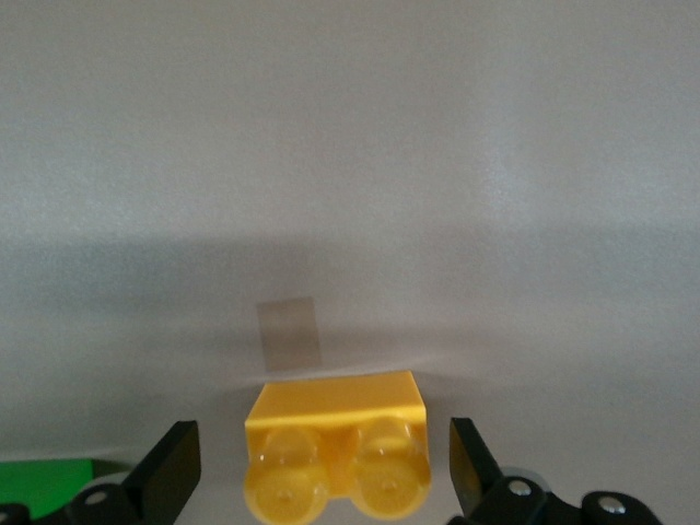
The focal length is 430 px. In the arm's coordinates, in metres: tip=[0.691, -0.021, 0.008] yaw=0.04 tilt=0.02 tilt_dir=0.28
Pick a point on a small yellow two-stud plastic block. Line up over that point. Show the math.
Small yellow two-stud plastic block: at (340, 453)
Spot straight below the gripper: (326, 427)
Offset right in the picture ≈ 0.006 m
Offset up in the picture ≈ 0.001 m
Picture right, in the arm's axes = (cos(yaw), sin(yaw)) = (cos(0.04), sin(0.04)) = (0.999, 0.040)
Picture up, in the arm's axes = (-sin(yaw), cos(yaw)) = (-0.040, 0.999)
Move = offset right × picture right + offset up × picture up = 0.006 × (0.999, 0.040) + 0.001 × (-0.040, 0.999) = (0.006, 0.001) m
Target = tip + move = (0.691, -0.021) + (0.006, 0.001) = (0.697, -0.020) m
Distance to move = √(0.006² + 0.001²) = 0.006 m
Lined up already (within 0.02 m)? 0.006 < 0.02, so yes
